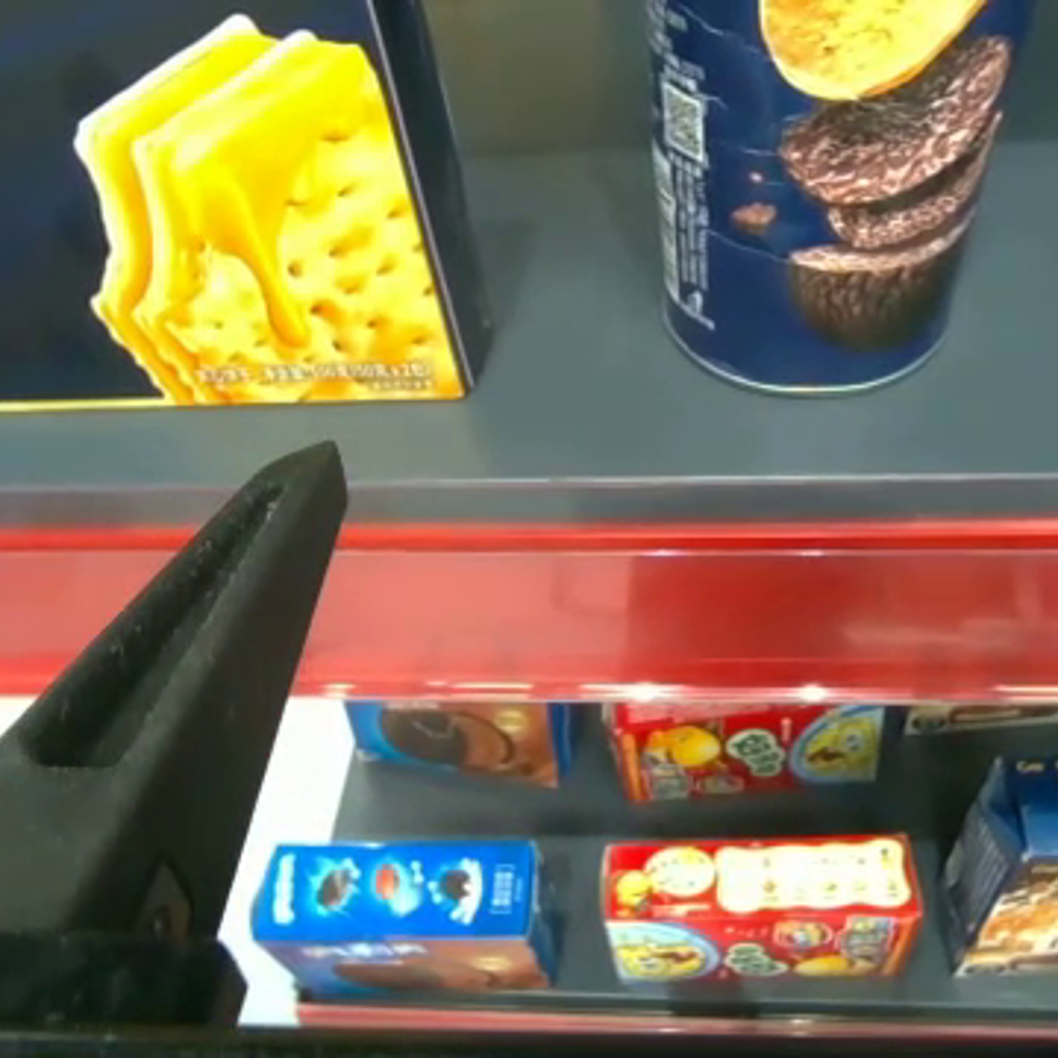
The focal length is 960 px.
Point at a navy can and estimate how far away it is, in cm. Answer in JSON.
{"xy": [827, 98], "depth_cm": 15.8}
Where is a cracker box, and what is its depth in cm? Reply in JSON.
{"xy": [69, 204], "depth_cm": 17.7}
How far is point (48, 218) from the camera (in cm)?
17.9
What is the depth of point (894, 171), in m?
0.17
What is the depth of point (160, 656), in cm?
9.0
